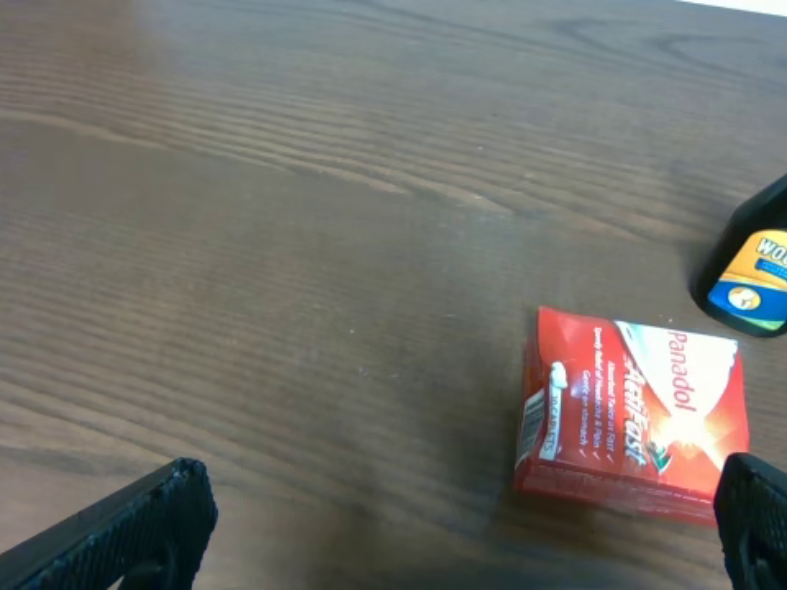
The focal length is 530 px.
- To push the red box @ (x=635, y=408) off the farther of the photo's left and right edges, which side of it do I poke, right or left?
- right
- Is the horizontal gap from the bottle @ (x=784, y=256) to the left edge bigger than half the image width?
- yes
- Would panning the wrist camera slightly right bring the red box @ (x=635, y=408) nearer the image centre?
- yes
